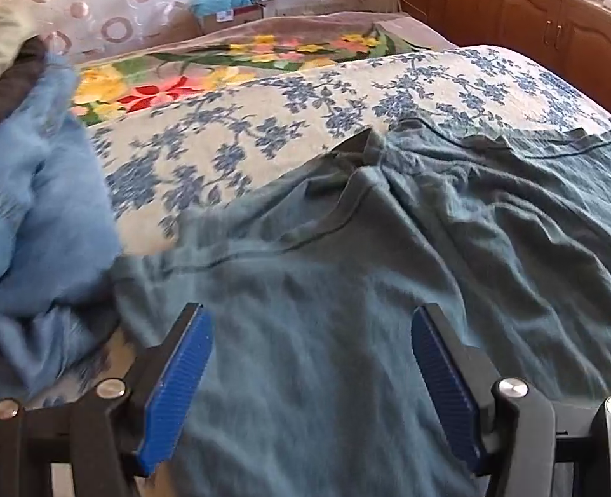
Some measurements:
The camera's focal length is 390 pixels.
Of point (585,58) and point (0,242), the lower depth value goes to point (0,242).
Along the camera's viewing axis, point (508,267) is 18.8 centimeters out.
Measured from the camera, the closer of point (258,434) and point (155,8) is point (258,434).
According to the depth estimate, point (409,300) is 18.4 centimeters from the camera.
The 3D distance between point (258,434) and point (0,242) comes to 15.9 centimeters.
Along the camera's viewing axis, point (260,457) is 13.9 centimeters out.
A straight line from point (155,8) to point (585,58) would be 189.5 centimeters long.
